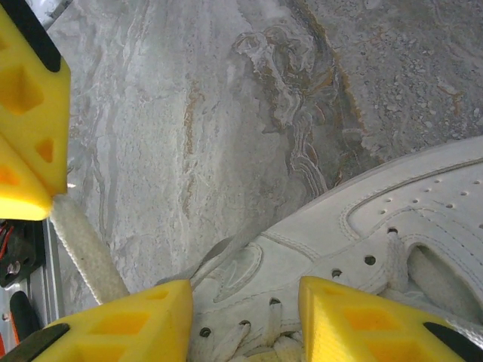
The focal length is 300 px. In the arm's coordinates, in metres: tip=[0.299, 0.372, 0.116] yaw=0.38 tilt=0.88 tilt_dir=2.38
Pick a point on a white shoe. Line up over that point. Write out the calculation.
White shoe: at (404, 222)
Spot straight below the gripper: (270, 291)
Gap right in the image ≈ 0.050 m
Gap up in the image ≈ 0.022 m
Image right, in the arm's axes = (cos(yaw), sin(yaw)) = (cos(0.38), sin(0.38)) = (0.929, 0.371)
Image up, in the arm's axes = (-sin(yaw), cos(yaw)) = (-0.371, 0.929)
Move = gap right · image right + gap up · image up = 0.050 · (0.929, 0.371) + 0.022 · (-0.371, 0.929) = (0.038, 0.039) m
New position = tip + move = (0.299, 0.372) + (0.038, 0.039) = (0.337, 0.411) m
Length of the move = √(0.038² + 0.039²) = 0.054 m
Lined up to begin with (within 0.02 m)? 0.054 ≥ 0.02, so no
